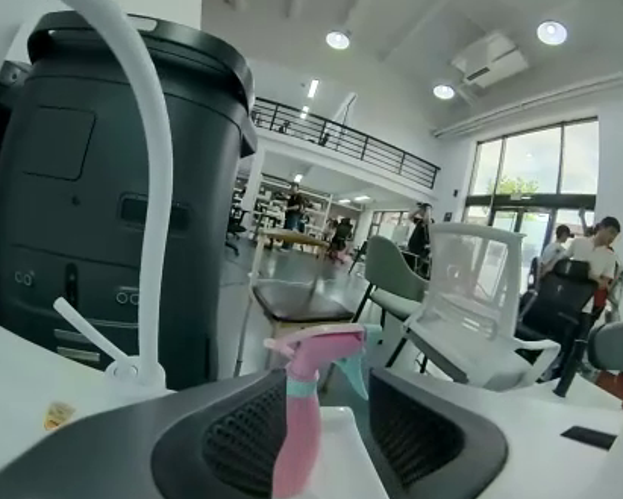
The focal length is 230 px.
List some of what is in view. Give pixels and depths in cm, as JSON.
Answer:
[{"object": "spray bottle", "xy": [297, 413], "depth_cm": 16.7}]

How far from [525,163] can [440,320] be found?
565.2cm

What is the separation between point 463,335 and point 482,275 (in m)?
0.24

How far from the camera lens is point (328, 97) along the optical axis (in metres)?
5.29

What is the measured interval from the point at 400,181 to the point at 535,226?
3544mm

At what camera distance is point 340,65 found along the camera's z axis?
15.858 ft

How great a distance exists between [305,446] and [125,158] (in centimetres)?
49.0

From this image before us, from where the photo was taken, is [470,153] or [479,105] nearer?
[479,105]

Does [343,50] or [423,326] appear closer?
[423,326]

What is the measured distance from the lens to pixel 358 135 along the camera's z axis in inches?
224.02

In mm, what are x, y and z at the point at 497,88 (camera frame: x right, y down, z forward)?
(4289, -3906, 3821)

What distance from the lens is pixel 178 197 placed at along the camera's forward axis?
39.0cm

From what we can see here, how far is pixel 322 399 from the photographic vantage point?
946 millimetres

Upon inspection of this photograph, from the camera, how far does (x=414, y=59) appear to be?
436.4 centimetres

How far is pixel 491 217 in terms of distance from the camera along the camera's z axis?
181.22 inches

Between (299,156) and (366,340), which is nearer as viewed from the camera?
(366,340)

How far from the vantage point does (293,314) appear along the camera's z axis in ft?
2.69

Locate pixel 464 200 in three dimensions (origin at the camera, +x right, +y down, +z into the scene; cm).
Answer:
(401.9, -134.0, 528.0)
